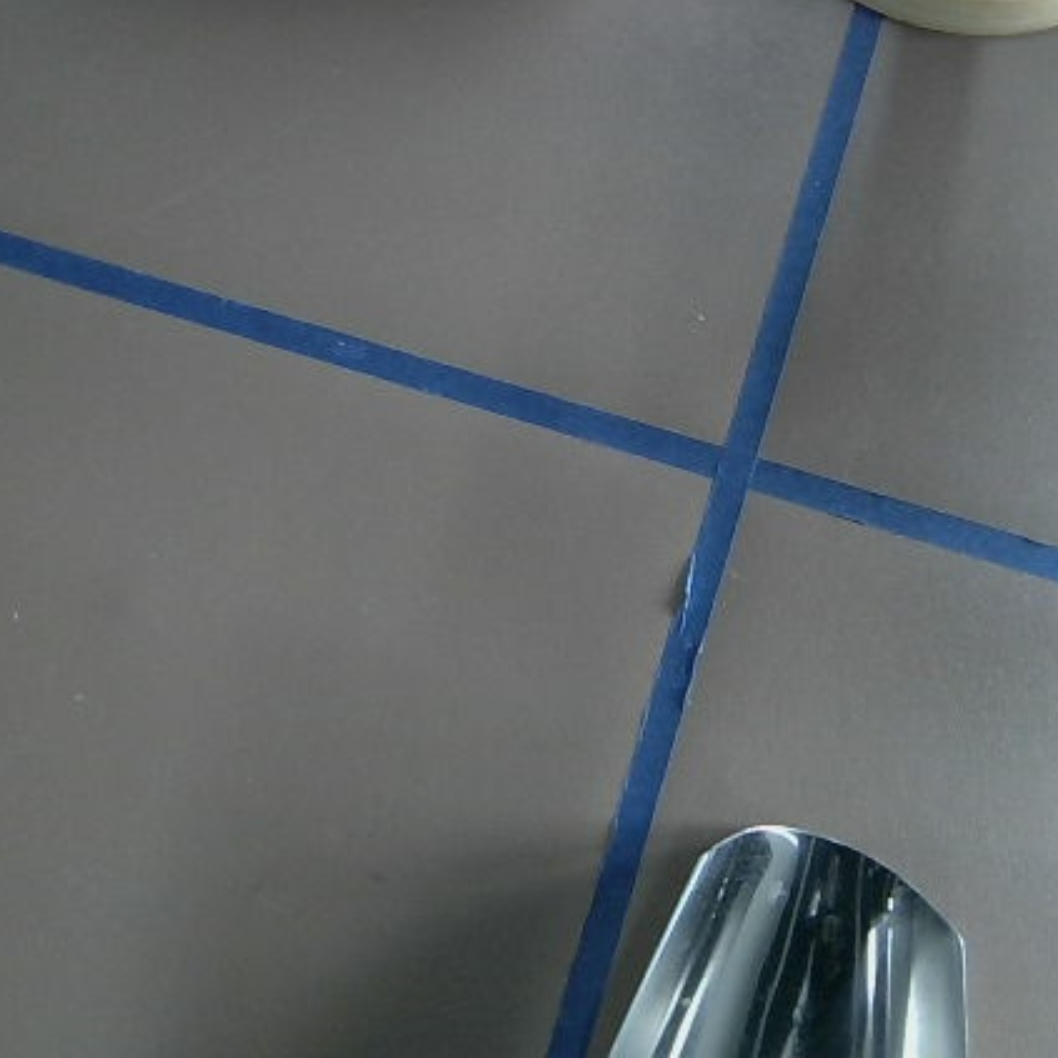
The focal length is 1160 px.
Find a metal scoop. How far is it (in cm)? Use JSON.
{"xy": [801, 951], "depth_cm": 30.0}
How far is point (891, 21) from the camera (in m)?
0.38
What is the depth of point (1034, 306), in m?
0.35
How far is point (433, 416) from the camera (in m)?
0.34
